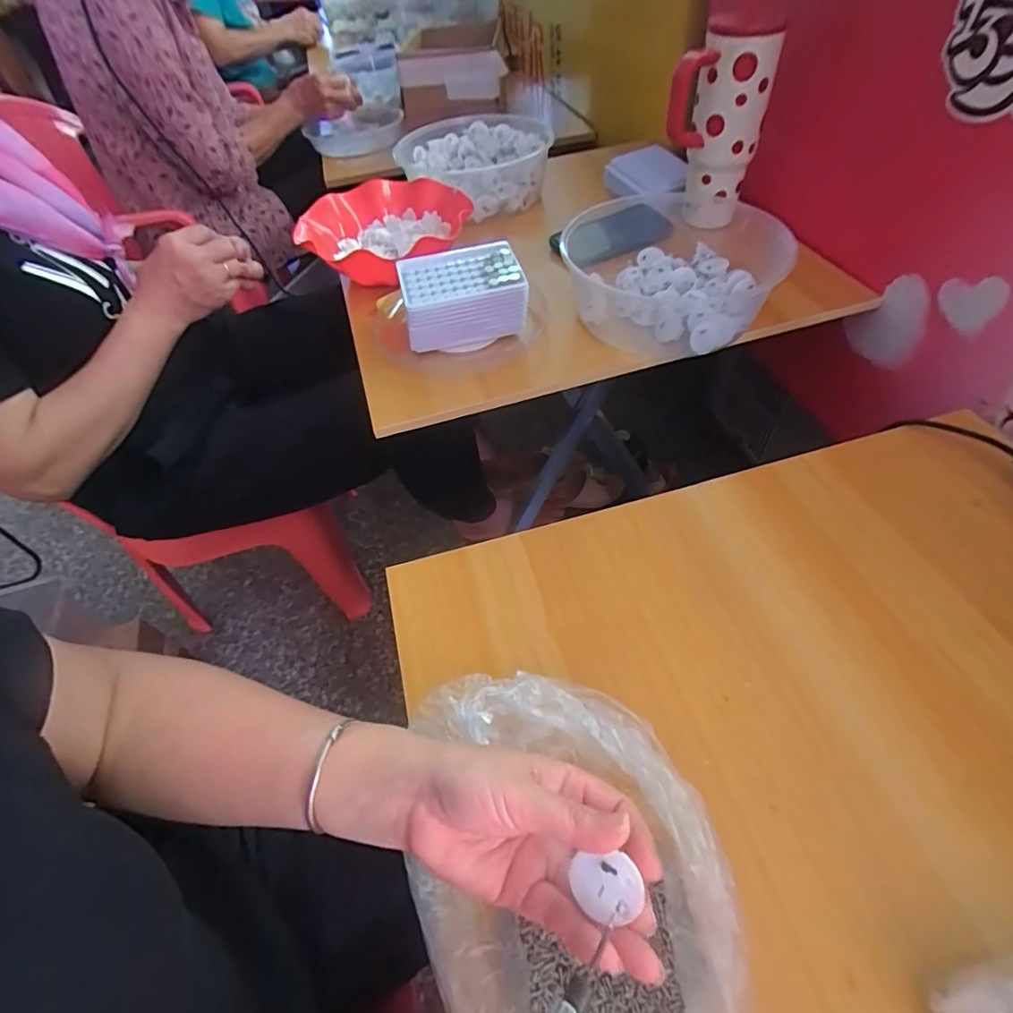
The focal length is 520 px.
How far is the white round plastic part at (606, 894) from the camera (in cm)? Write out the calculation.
Edges: (570, 890), (646, 890)
Actual span ≈ 3.5 cm
Span in pixels = 646 - 570 = 76 px
Distance from the camera = focal length * actual span / span in pixels = 520 * 3.5 / 76 = 23.9 cm
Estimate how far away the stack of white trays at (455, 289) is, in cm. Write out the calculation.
Edges: (404, 310), (528, 287)
Actual span ≈ 14.0 cm
Span in pixels = sqrt((528 - 404)^2 + (310 - 287)^2) = 126 px
Distance from the camera = focal length * actual span / span in pixels = 520 * 14.0 / 126 = 57.8 cm
